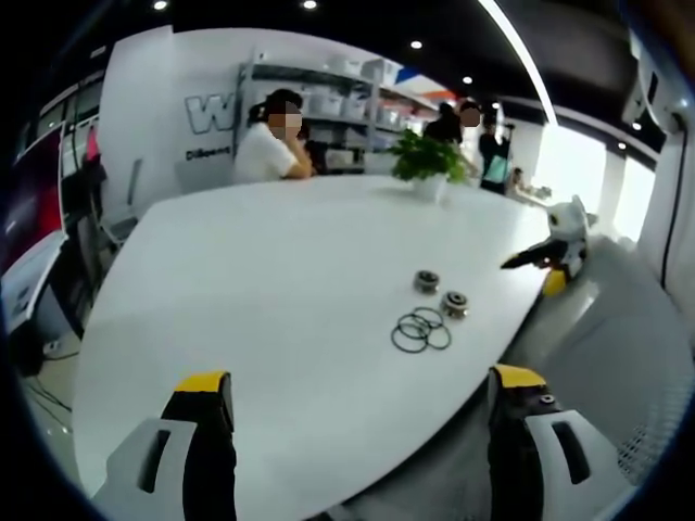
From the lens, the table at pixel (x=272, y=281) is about 13 in away.
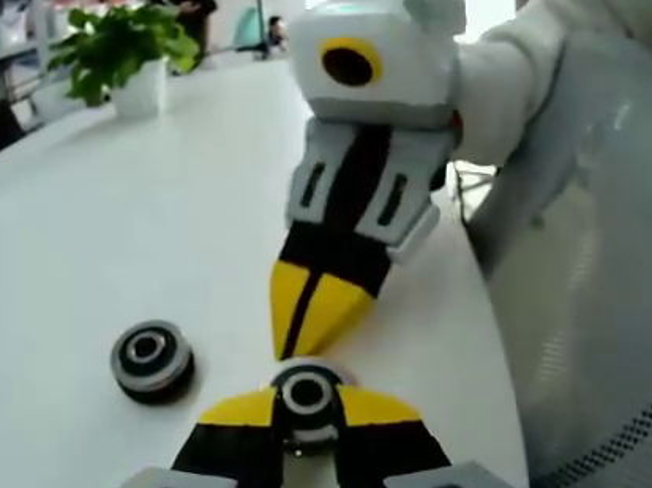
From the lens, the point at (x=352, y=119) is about 6 in away.
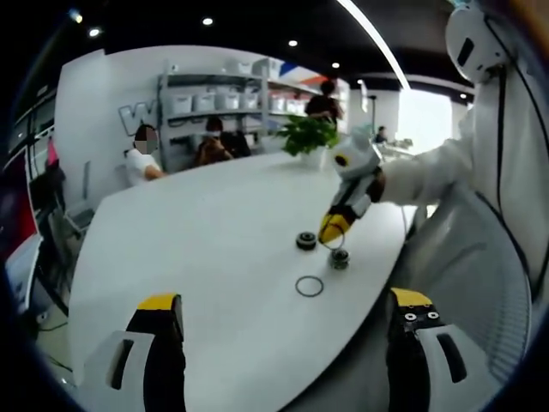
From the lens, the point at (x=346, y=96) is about 160 in away.
